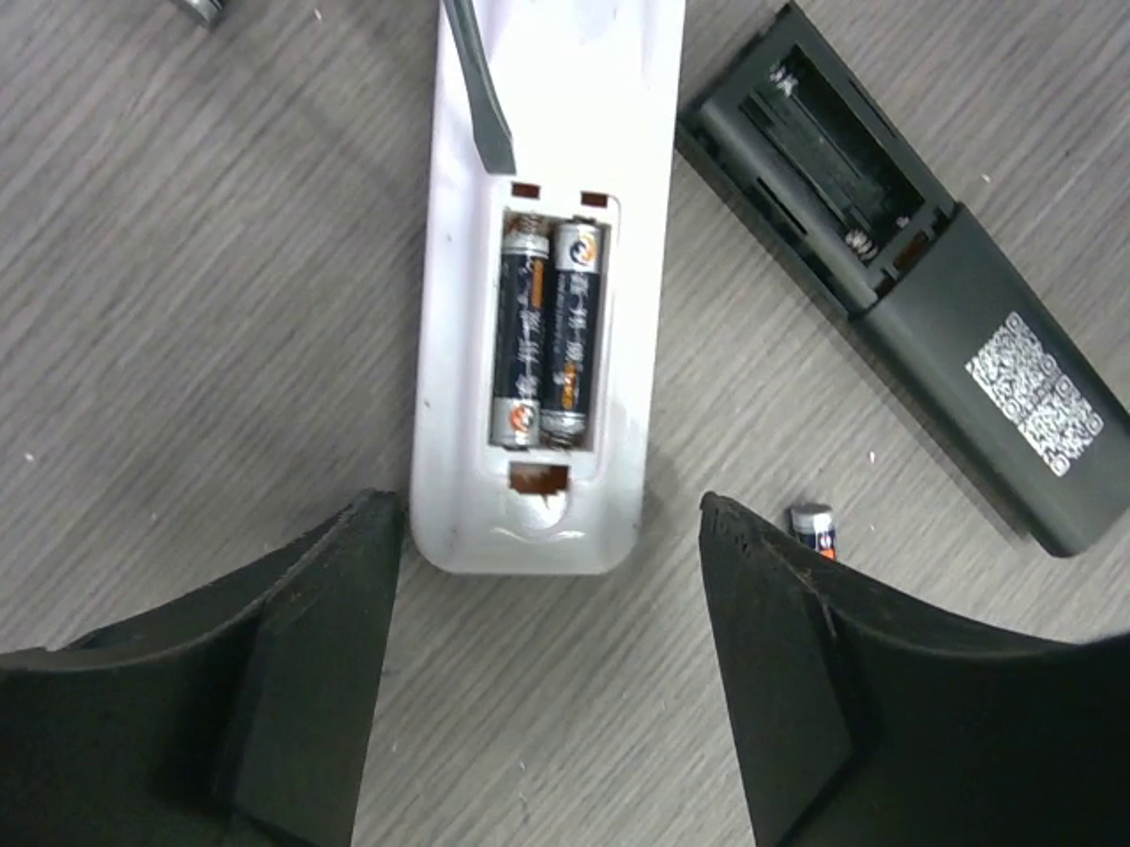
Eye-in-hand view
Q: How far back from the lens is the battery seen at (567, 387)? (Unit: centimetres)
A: 14.0 centimetres
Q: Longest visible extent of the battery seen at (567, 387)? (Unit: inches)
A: 1.8 inches
